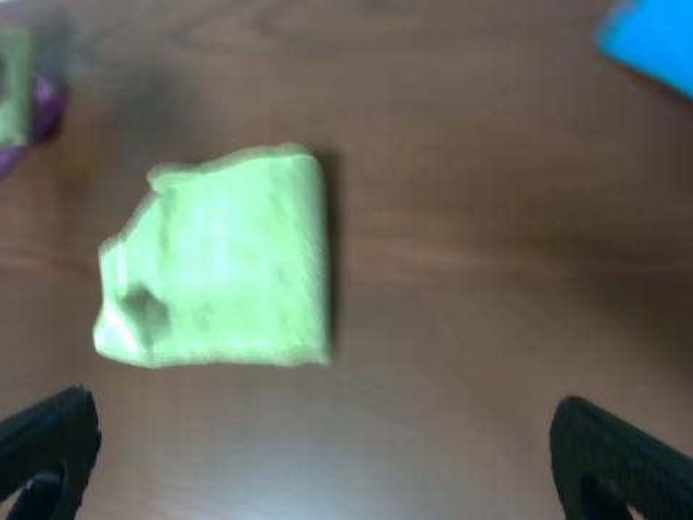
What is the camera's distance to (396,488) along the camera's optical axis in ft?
0.902

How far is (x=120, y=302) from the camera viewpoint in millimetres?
305

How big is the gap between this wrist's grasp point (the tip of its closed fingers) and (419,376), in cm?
20.8

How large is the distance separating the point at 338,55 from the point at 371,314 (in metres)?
0.223

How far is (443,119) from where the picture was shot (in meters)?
0.348

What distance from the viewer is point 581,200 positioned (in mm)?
306

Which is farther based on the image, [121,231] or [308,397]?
[121,231]

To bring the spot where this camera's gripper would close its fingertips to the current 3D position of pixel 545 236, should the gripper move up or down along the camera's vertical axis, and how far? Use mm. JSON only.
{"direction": "up", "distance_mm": 50}

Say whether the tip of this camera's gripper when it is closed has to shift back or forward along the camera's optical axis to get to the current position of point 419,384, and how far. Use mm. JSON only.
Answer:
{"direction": "forward", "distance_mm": 197}

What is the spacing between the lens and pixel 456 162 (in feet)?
1.097

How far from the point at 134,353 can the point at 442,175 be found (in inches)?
9.44

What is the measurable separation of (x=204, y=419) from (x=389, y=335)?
0.452ft

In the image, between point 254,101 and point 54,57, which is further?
point 54,57

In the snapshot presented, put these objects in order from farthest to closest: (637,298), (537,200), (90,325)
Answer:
(90,325)
(537,200)
(637,298)

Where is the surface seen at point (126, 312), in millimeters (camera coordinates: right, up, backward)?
(-145, -35, -300)

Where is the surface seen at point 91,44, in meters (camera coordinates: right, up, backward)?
(-0.266, 0.226, -0.471)

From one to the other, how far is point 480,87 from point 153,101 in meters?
0.287

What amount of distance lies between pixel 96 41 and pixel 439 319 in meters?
0.451

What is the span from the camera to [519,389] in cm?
27.9

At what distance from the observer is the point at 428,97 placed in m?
0.357

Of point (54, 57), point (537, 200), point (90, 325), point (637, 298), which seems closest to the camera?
point (637, 298)

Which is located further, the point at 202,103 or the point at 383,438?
the point at 202,103

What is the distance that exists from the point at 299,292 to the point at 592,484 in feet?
0.750

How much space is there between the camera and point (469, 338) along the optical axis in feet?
0.963

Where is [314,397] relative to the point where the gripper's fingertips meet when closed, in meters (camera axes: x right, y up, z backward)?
(-0.016, -0.055, -0.208)

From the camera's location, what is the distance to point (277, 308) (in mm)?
297

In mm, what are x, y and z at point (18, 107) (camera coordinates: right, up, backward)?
(-299, 139, -407)
